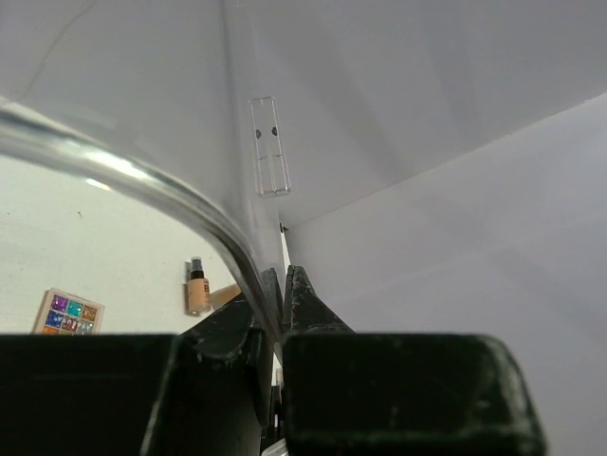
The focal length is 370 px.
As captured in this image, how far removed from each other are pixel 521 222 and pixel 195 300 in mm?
706

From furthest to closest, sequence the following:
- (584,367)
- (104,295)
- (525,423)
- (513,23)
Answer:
1. (584,367)
2. (513,23)
3. (104,295)
4. (525,423)

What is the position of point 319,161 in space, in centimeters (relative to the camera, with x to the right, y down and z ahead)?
(5.1, -15.8, 83.7)

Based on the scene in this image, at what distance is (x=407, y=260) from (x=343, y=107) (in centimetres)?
42.6

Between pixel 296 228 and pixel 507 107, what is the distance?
0.618m

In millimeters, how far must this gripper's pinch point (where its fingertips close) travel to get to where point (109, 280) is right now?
450

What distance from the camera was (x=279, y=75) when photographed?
593mm

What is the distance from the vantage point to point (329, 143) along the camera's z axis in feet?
2.574

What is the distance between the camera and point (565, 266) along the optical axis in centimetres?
75.2

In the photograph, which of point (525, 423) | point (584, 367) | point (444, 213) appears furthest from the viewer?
point (444, 213)

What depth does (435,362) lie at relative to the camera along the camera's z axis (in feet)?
0.105

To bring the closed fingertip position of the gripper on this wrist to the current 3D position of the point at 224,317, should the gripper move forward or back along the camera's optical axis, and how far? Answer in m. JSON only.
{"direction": "back", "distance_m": 0.059}

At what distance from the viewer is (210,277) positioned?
0.702 m

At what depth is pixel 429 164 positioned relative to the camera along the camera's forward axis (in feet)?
3.085

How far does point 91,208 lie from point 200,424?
0.569 metres

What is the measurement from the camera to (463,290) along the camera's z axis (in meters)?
0.844

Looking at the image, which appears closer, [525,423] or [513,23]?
[525,423]

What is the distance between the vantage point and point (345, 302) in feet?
3.214

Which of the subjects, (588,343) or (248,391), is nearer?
(248,391)

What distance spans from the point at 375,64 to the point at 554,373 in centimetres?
67.5

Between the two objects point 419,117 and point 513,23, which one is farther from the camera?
point 419,117

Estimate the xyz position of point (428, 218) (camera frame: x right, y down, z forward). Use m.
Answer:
(0.329, -0.034, 0.929)

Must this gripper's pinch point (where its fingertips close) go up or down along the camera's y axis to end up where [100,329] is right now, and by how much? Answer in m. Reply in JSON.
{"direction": "down", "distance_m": 0.109}

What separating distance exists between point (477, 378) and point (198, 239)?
28.12 inches

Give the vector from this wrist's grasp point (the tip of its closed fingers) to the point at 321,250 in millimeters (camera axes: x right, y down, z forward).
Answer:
(75, 36, 911)

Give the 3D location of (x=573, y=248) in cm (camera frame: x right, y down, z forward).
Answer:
(56.7, 3.4, 75.4)

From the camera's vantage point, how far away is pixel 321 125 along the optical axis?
72.7 centimetres
